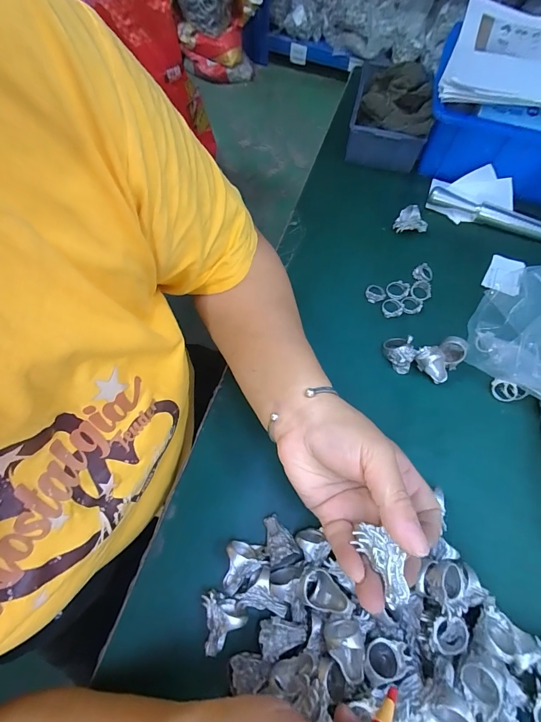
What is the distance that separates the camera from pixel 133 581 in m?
0.284

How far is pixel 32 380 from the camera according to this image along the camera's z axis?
164mm

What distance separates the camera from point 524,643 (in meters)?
0.262

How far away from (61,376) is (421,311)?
13.78 inches

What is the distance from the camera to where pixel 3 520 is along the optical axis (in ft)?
0.622

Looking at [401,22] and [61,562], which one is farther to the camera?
[401,22]

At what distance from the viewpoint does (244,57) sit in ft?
6.481

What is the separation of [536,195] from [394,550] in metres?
0.501

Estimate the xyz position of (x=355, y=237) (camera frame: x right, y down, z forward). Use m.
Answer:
(0.105, -0.152, 0.435)

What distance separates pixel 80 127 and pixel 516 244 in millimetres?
479

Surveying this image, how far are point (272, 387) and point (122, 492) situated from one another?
0.128 m

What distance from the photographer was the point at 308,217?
17.39 inches

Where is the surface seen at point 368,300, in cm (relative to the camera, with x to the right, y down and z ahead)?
(11.0, -6.7, 39.4)

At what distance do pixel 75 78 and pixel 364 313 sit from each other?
0.311 meters

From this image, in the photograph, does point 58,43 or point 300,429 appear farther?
point 300,429

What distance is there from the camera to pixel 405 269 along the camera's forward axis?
40.6cm

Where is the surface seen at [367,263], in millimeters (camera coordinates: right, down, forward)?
(113, -114, 411)

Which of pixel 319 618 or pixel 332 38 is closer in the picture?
pixel 319 618

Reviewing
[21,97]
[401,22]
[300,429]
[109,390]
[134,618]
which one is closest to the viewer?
[21,97]

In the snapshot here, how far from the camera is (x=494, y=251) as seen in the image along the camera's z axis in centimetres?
42.7

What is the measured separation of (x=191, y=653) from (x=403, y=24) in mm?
2510

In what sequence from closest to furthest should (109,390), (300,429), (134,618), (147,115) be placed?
(147,115) < (109,390) < (300,429) < (134,618)

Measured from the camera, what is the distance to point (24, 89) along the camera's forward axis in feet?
0.429
